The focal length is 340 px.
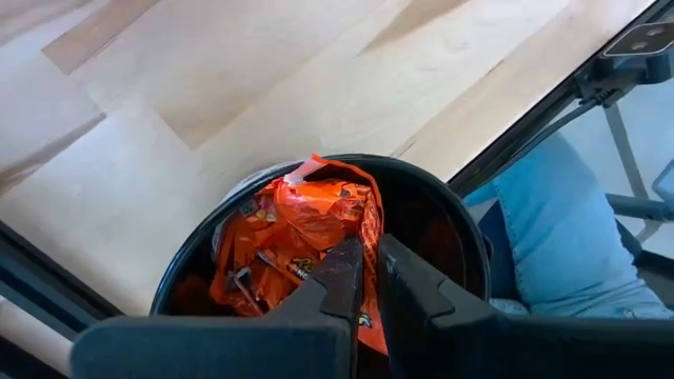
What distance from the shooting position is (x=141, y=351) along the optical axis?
0.035 meters

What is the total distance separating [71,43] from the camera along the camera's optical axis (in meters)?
0.185

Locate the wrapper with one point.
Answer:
[370,310]

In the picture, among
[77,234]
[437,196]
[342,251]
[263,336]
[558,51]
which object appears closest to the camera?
[263,336]

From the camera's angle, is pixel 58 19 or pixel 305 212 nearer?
pixel 305 212

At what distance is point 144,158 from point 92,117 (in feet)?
0.115

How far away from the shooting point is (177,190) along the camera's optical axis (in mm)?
220

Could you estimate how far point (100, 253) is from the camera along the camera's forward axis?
0.705 ft

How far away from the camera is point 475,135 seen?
0.280m

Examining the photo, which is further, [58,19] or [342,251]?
[58,19]

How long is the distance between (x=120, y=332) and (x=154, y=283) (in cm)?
22.7

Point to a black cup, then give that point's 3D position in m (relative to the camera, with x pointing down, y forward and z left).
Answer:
(462, 227), at (0.016, 0.151, -0.055)

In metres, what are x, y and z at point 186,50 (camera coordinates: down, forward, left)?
(-0.085, 0.202, 0.091)

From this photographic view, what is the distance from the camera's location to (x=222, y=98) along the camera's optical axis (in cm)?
21.5

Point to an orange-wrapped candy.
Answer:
(315, 205)

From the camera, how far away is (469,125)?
27.6 centimetres

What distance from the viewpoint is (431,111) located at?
262mm

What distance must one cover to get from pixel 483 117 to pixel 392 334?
242 millimetres

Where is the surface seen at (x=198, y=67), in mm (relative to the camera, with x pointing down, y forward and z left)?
(-76, 207, 86)

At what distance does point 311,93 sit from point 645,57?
25.1 centimetres
